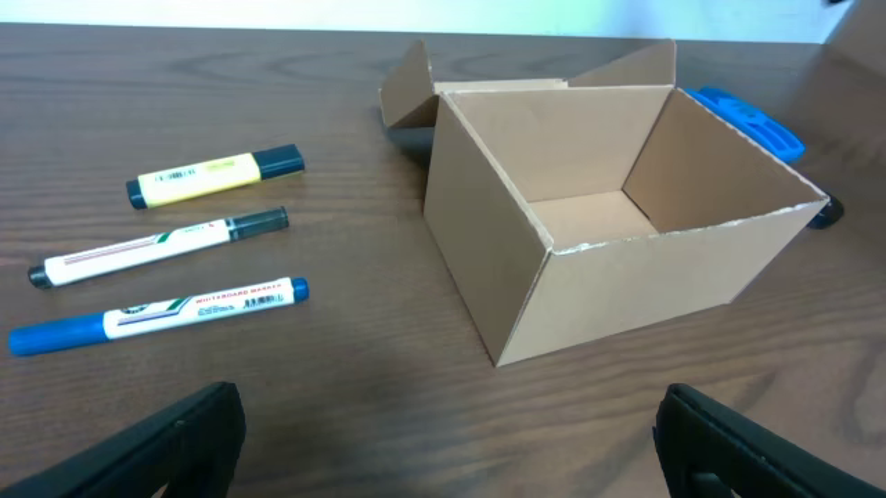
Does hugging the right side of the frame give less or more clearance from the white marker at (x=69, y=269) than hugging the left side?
More
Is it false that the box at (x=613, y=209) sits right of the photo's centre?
No
